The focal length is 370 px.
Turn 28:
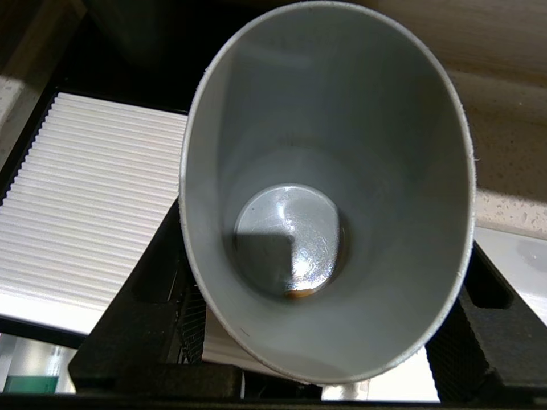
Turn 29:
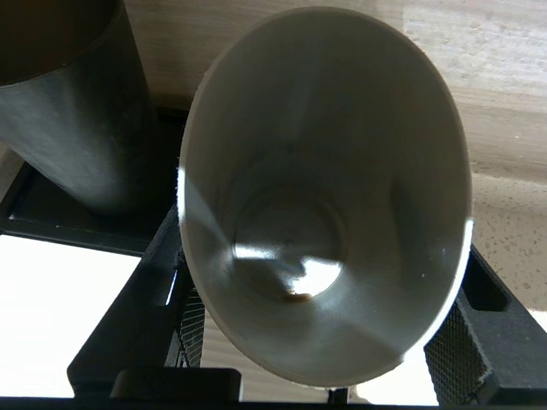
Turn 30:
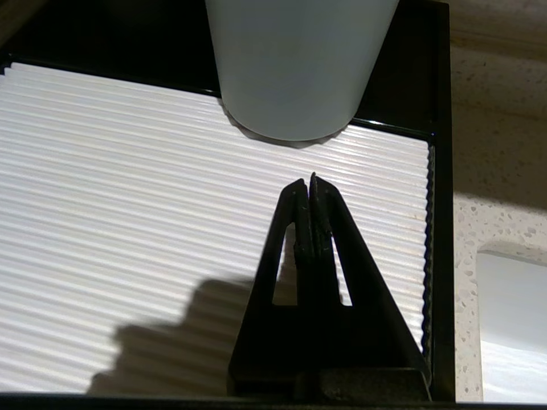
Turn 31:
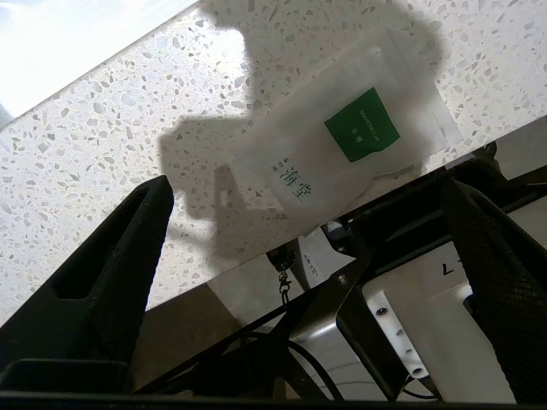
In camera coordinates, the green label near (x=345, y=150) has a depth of 19.5 cm.
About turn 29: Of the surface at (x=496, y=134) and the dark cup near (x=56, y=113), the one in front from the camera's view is the dark cup near (x=56, y=113).
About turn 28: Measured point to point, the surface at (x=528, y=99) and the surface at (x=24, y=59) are 40.8 cm apart.
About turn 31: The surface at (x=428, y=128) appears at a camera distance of 19.1 cm.
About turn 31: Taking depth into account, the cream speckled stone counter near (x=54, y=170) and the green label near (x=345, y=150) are 15.7 cm apart.
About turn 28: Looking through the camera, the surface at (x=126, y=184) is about 22.7 cm away.
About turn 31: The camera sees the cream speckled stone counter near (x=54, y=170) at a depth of 20.1 cm.
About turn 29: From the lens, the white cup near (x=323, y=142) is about 11.2 cm away.
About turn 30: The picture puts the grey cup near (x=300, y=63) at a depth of 11.4 cm.
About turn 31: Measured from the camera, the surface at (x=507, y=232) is 9.1 cm away.
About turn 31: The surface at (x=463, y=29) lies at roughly 17.6 cm from the camera.
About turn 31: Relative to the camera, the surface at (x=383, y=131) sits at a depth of 19.0 cm.
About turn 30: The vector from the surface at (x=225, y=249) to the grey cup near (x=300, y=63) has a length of 6.5 cm.
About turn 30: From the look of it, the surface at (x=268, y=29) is 10.7 cm from the camera.
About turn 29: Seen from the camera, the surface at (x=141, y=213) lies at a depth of 21.8 cm.
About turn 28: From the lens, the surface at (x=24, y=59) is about 28.8 cm away.
